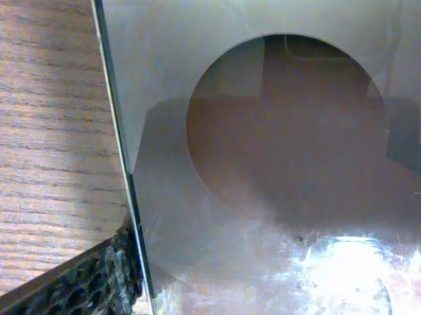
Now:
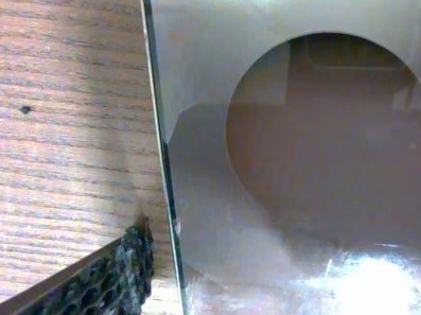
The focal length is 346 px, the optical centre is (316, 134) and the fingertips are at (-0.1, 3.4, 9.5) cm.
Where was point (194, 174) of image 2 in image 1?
[157, 174]
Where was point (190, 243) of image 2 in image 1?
[156, 242]
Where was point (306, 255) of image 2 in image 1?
[271, 251]
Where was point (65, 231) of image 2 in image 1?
[25, 235]
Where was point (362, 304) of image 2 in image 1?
[328, 295]
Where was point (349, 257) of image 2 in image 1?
[313, 251]
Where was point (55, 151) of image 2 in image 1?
[11, 154]
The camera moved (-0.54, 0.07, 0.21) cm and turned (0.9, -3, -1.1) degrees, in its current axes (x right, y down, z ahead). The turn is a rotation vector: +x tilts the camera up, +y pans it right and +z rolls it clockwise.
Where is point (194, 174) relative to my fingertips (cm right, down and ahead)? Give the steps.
In image 1: (157, 174)
Lens distortion: small
With the camera's turn undone = (157, 174) rotated by (-0.9, 3, 1.1) degrees = (177, 176)
Parallax in x = 177 - 194 = -17 px
Pixels from centre = 177 - 316 = -139 px
Depth = (focal length · move right - pixels from centre · move ahead) / parallax = (346 · (-0.54) - (-139) · 0.21) / (-17) = (-186.84 - (-29.19)) / (-17) = -157.65 / (-17) = 9.3 cm
Right of the camera = (x - centre x) · depth / focal length = (194 - 316) · 9.3 / 346 = -3.3 cm
Down from the camera = (y - centre y) · depth / focal length = (174 - 134) · 9.3 / 346 = 1.1 cm
Offset = (right, down, depth) - fingertips = (-3.3, 1.1, 9.3) - (-0.1, 3.4, 9.5) = (-3.2, -2.3, -0.2) cm
Would the fingertips close on that exact spot? no
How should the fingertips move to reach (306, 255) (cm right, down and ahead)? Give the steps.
In image 1: (271, 251)
Lens distortion: small
With the camera's turn undone = (271, 251) rotated by (-0.9, 3, 1.1) degrees = (287, 256)
Parallax in x = 287 - 306 = -19 px
Pixels from centre = 287 - 316 = -29 px
Depth = (focal length · move right - pixels from centre · move ahead) / parallax = (346 · (-0.54) - (-29) · 0.21) / (-19) = (-186.84 - (-6.09)) / (-19) = -180.75 / (-19) = 9.5 cm
Right of the camera = (x - centre x) · depth / focal length = (306 - 316) · 9.5 / 346 = -0.3 cm
Down from the camera = (y - centre y) · depth / focal length = (255 - 134) · 9.5 / 346 = 3.3 cm
Offset = (right, down, depth) - fingertips = (-0.3, 3.3, 9.5) - (-0.1, 3.4, 9.5) = (-0.2, -0.1, 0.0) cm
Would the fingertips close on that exact spot? yes
